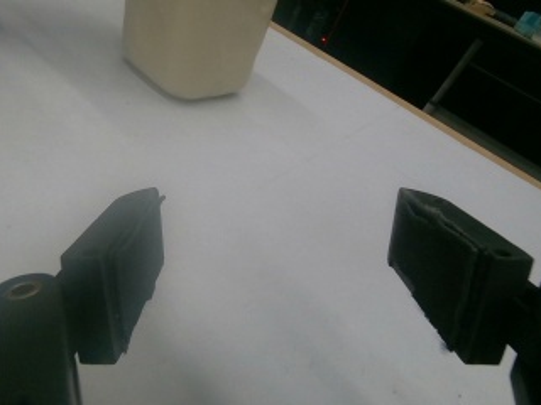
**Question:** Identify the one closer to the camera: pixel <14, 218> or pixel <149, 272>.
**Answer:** Pixel <149, 272>

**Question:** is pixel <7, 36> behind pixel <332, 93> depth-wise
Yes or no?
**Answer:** No

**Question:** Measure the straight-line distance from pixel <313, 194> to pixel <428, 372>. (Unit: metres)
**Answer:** 0.114 m

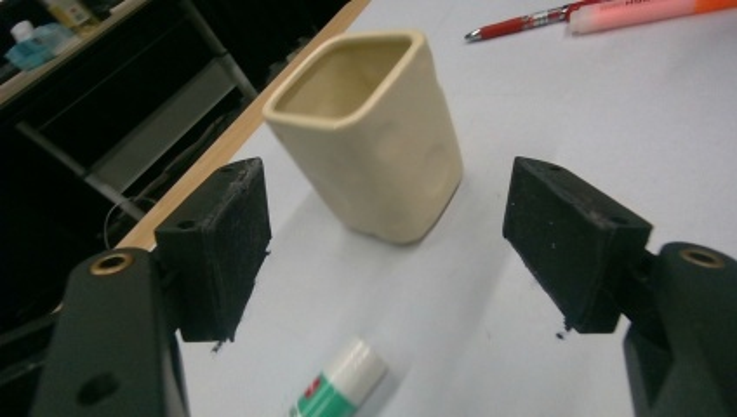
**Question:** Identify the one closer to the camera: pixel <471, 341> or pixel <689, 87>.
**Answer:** Pixel <471, 341>

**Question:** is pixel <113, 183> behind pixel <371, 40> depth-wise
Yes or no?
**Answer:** Yes

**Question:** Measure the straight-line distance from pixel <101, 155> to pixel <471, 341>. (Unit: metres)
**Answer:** 1.630 m

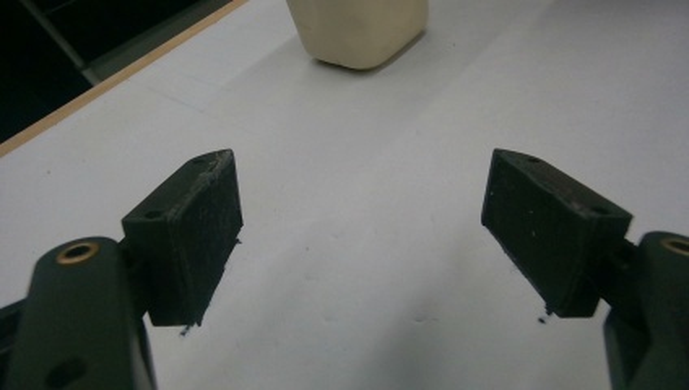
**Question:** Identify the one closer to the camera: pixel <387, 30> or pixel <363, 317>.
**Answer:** Pixel <363, 317>

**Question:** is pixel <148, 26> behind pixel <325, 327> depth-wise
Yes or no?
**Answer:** Yes

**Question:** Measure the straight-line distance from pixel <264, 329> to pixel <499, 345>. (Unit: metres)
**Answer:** 0.090 m

